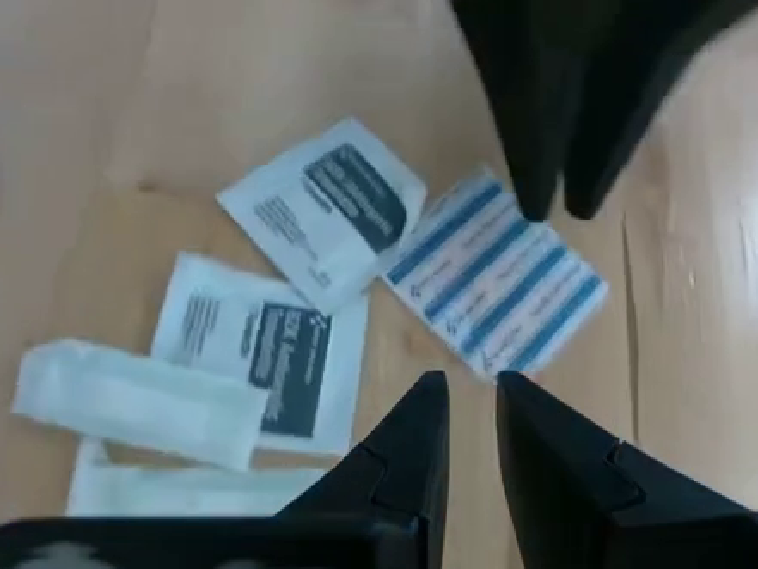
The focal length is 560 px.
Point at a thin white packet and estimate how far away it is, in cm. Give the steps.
Position in the image: (117, 396)
Edges: (21, 371), (259, 433)
Size in the image = sqrt((259 - 21)^2 + (433 - 371)^2) = 246 px
Actual size: about 6.0 cm
Distance = focal length * actual size / size in the image = 560 * 6.0 / 246 = 13.7 cm
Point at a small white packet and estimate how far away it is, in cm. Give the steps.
Position in the image: (323, 205)
Edges: (285, 153), (382, 260)
Size in the image = sqrt((382 - 285)^2 + (260 - 153)^2) = 144 px
Actual size: about 4.7 cm
Distance = focal length * actual size / size in the image = 560 * 4.7 / 144 = 18.3 cm
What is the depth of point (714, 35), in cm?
14.8
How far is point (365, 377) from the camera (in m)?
0.164
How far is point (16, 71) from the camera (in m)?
0.165
